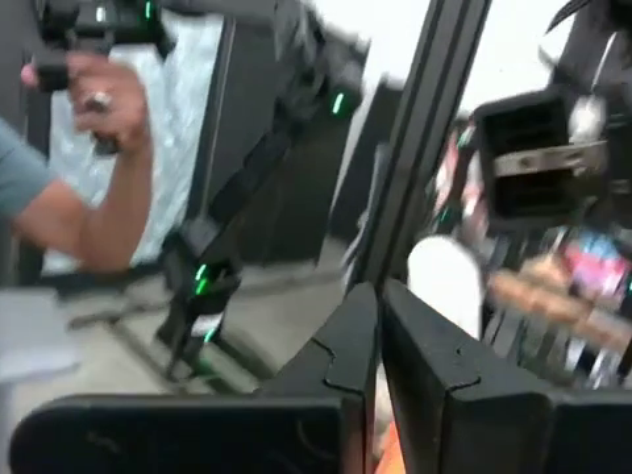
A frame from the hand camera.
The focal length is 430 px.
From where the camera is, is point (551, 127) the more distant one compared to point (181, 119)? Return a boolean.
False

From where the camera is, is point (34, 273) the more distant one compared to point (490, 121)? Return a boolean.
True

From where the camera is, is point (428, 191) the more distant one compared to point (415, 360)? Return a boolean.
True

